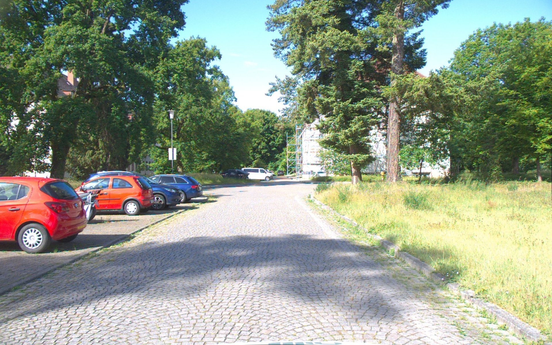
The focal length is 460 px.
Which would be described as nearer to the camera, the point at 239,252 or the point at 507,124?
the point at 239,252

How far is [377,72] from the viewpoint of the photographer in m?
35.1

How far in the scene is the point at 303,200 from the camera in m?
25.0

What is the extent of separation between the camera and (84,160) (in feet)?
183

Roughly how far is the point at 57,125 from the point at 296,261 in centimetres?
3334

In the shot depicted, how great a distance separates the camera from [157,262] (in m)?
8.05

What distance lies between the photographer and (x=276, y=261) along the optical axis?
7.88 meters

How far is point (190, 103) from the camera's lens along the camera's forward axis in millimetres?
72669

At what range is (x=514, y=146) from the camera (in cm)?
3717

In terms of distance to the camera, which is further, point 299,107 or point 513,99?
point 513,99

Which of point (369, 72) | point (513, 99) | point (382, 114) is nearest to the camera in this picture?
point (369, 72)

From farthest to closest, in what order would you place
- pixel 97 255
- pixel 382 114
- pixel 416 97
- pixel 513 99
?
pixel 513 99, pixel 382 114, pixel 416 97, pixel 97 255

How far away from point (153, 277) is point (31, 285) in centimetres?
180

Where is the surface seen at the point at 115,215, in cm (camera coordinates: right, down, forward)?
(-609, 162, 1714)

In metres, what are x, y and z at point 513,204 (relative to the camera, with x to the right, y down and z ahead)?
(7.88, 1.13, 15.68)

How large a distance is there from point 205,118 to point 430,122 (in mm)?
47266

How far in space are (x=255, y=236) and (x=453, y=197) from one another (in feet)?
34.0

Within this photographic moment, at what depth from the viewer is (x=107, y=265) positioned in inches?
310

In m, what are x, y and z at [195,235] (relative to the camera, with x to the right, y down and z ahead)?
(-2.05, 1.51, 11.17)

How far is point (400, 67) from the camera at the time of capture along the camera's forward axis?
3102 cm

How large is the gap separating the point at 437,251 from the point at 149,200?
1237cm

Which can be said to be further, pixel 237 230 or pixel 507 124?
pixel 507 124

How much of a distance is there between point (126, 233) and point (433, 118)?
22461mm
